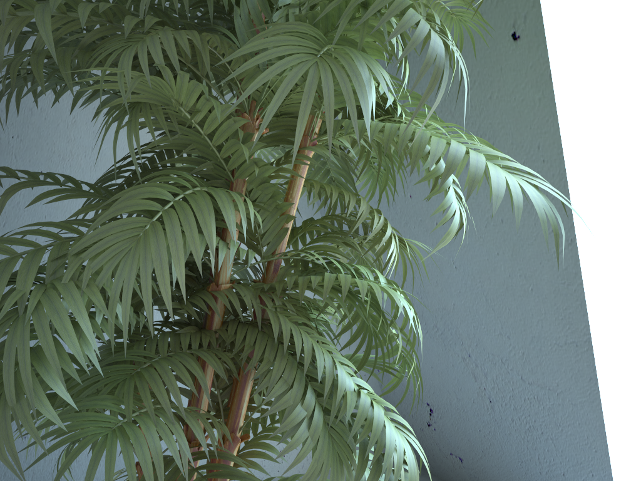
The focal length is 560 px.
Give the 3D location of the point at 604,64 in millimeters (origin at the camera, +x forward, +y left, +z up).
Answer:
(1490, -762, 473)

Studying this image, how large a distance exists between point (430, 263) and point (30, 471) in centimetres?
148

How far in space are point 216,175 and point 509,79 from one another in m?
0.92

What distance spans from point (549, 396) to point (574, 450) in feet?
0.75

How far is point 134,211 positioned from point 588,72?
123 cm

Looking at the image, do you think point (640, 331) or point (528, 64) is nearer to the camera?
point (528, 64)

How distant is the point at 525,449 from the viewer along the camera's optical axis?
2113 millimetres

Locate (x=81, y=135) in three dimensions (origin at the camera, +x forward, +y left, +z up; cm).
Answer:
(174, 75, 33)

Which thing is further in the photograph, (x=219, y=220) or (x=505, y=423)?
(x=505, y=423)

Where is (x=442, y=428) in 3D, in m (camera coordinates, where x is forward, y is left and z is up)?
(2.48, -0.55, -0.84)

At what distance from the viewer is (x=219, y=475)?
2.59 ft

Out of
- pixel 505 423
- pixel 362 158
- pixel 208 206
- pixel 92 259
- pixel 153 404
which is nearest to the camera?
pixel 92 259

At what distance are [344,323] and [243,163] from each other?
585 millimetres

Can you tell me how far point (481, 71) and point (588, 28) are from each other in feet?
0.91

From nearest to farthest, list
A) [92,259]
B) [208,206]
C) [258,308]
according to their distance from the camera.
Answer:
[92,259], [208,206], [258,308]

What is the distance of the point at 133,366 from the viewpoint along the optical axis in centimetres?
72

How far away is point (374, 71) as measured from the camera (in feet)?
1.83

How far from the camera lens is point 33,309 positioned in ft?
1.79

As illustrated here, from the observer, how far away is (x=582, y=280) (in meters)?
1.55

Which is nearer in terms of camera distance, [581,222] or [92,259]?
[92,259]

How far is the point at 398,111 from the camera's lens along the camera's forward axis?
0.91 meters

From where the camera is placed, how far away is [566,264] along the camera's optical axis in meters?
1.57

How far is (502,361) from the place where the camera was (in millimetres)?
1966
